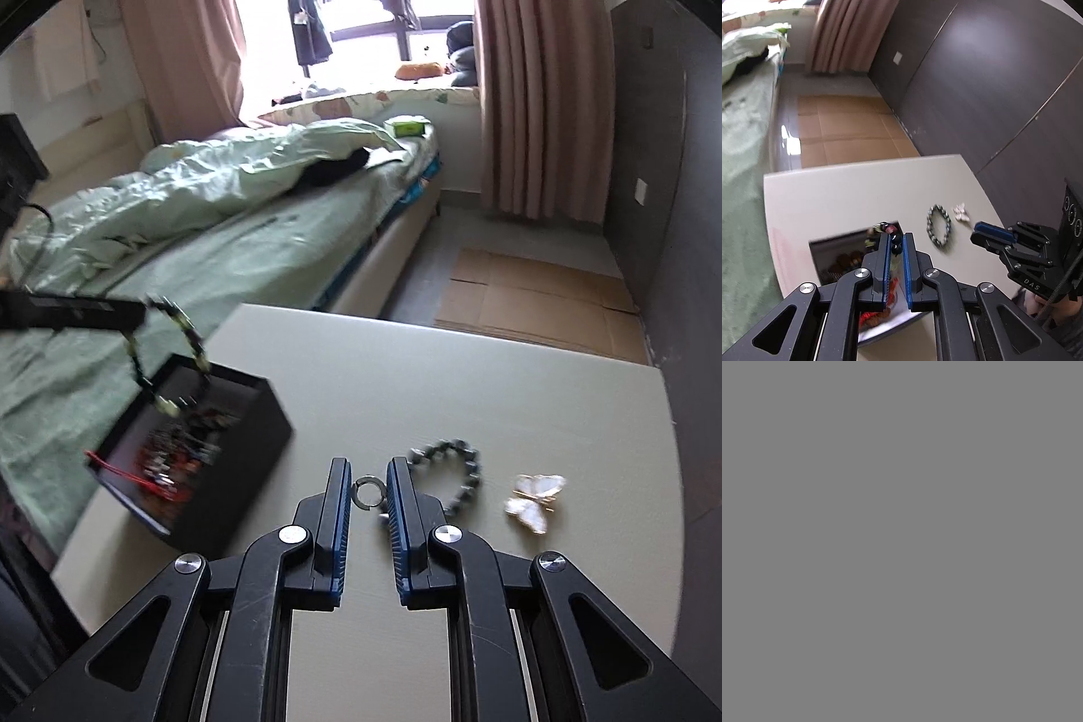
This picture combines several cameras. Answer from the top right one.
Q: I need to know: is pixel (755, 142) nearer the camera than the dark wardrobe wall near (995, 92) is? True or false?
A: True.
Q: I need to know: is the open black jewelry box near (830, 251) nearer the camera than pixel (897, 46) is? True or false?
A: True.
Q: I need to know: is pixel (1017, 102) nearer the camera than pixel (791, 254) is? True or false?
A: False.
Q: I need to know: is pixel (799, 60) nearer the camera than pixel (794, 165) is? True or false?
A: False.
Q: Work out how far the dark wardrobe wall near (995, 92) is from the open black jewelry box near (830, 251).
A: 808mm.
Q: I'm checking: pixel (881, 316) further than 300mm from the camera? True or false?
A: False.
